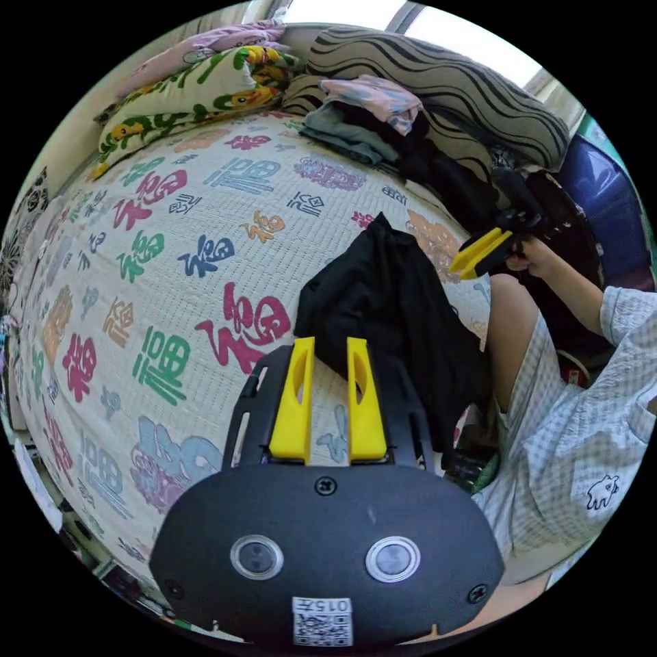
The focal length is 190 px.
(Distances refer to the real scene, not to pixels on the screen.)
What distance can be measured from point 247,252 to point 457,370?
15.04 inches

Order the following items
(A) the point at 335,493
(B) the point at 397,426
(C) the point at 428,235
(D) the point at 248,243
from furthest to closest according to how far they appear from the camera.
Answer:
(C) the point at 428,235
(D) the point at 248,243
(B) the point at 397,426
(A) the point at 335,493

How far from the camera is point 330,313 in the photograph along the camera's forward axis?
24.0 centimetres

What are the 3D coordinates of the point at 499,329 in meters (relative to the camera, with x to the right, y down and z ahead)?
(0.382, -0.013, 0.337)

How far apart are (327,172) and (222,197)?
0.237 m

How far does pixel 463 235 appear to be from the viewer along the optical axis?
1.342 ft

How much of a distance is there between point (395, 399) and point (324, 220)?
32.2 cm

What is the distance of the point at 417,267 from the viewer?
0.284 metres

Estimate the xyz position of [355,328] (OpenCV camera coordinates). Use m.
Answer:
(0.030, -0.008, 0.240)

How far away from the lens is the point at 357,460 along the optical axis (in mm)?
60

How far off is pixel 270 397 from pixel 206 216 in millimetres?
348

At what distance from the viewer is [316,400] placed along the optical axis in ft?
0.777

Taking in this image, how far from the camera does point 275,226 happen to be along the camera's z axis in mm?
277

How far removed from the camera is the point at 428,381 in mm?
259

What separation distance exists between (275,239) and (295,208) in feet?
0.275

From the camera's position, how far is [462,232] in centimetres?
41.3

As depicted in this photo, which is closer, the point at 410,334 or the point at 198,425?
the point at 198,425

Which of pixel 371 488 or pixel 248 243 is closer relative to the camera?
pixel 371 488

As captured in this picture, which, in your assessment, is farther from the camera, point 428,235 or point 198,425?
point 428,235

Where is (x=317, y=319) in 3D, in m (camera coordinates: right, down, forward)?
(-0.017, -0.019, 0.234)

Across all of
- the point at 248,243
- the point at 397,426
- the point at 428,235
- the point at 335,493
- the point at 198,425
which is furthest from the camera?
the point at 428,235

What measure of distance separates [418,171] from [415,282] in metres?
0.378

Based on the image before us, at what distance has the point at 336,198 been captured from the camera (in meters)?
0.324
